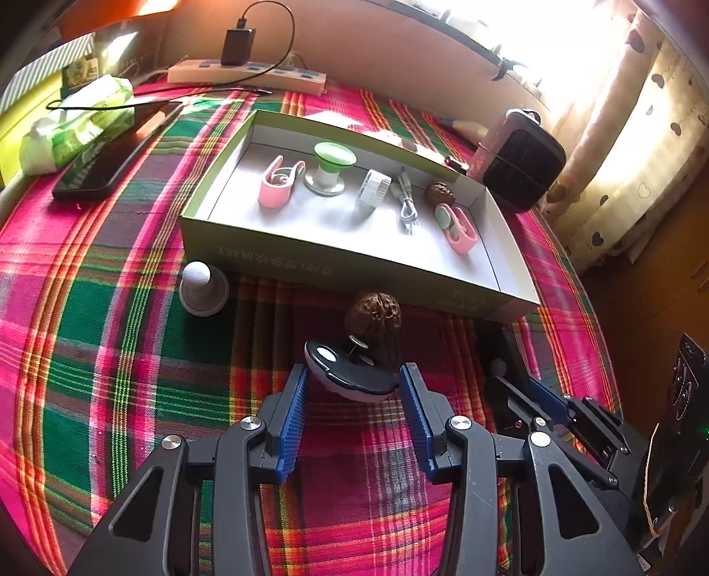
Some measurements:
For this image, is the camera closer to the spot at pixel column 309, row 161 or not, when compared with the shallow green-and-white box at column 355, row 261? Answer: No.
Find the real distance, not the image one, between the small white ball-topped stand at column 201, row 286 and the shallow green-and-white box at column 355, row 261. I need it in centimeters. Answer: About 7.2 centimetres.
Which is closer to where the photo was taken from, the small white ball-topped stand at column 201, row 286 or the loose walnut at column 374, row 317? Answer: The small white ball-topped stand.
